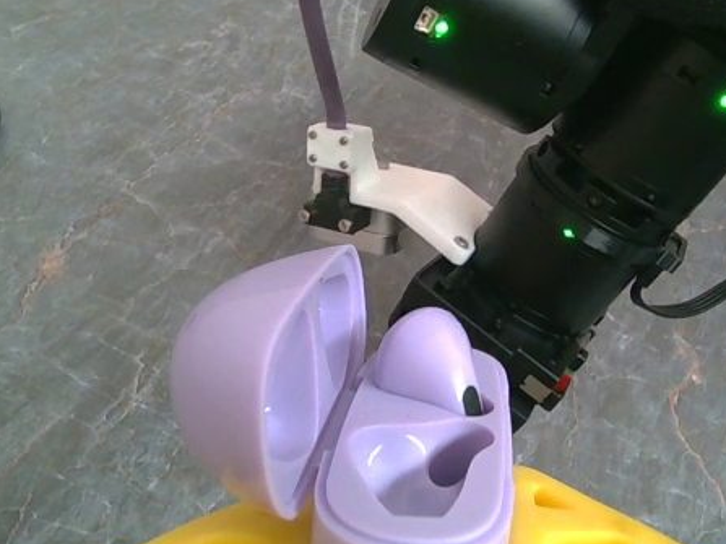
A straight line from the lavender charging case at [410, 533] to the point at [582, 484] would be 0.282 m long.
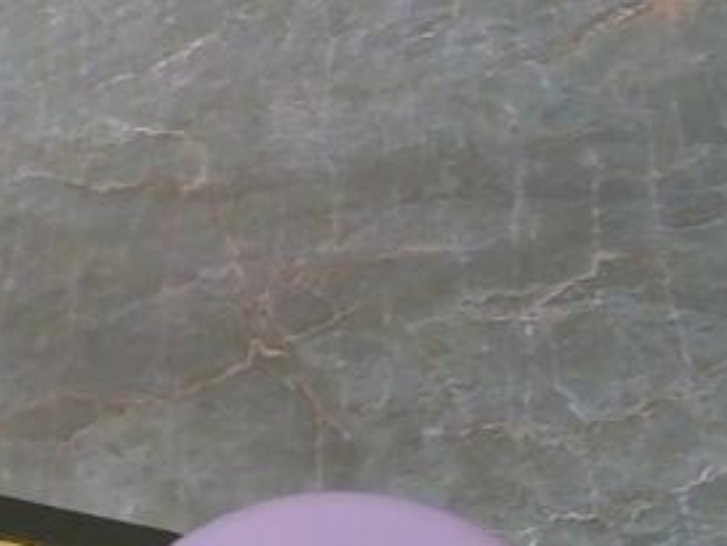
A straight line from the table at [440, 59] to the point at [395, 467] would be 0.119 m long.
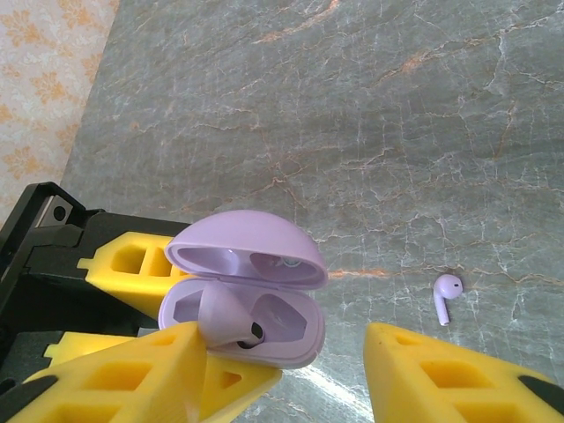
A straight line from the point at [248, 198] to the case at [264, 326] would be 0.248 m long.
